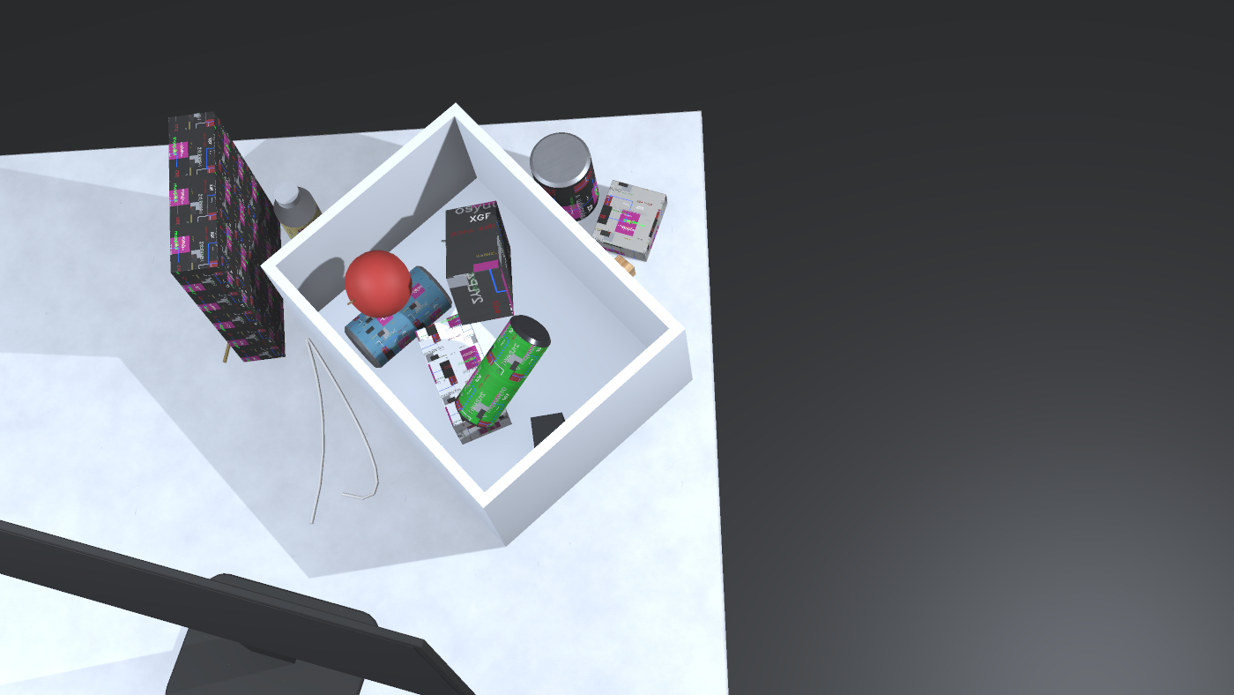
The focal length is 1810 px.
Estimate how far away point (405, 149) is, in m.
2.133
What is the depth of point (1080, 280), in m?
2.862
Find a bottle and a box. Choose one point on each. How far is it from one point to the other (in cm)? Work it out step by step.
Bottle: pixel (294, 207), depth: about 219.7 cm
Box: pixel (629, 220), depth: about 223.2 cm
Offset in the image plane: about 40.7 cm
Depth offset = 223.2 - 219.7 = 3.5 cm
Total distance = sqrt(offset in the image plane^2 + depth offset^2) = sqrt(40.7^2 + 3.5^2) = 40.9 cm
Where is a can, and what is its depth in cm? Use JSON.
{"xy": [402, 324], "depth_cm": 217.4}
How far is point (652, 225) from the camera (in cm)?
222.7
